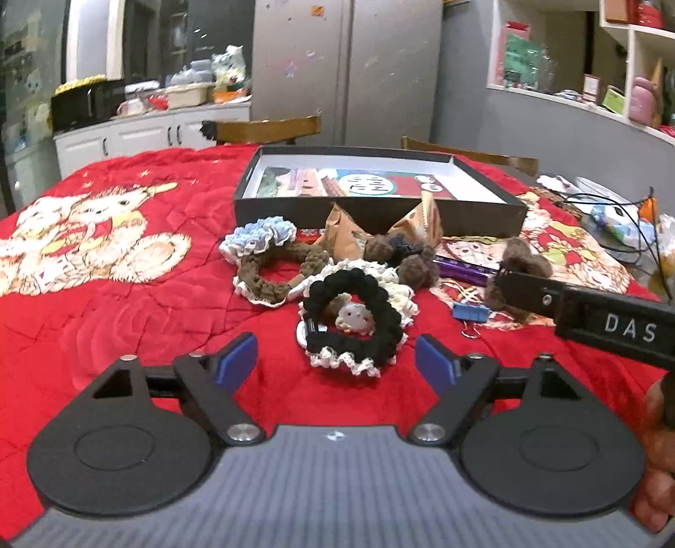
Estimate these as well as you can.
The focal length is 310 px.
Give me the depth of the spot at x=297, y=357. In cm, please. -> Around 18.0 centimeters
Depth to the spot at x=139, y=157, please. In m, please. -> Around 0.536 meters
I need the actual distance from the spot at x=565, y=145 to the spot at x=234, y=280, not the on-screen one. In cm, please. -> Around 113.7 centimeters
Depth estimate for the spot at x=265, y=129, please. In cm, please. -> Around 111.0 centimeters
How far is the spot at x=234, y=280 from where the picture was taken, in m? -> Around 0.225 meters
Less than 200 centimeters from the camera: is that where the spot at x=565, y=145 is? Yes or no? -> Yes
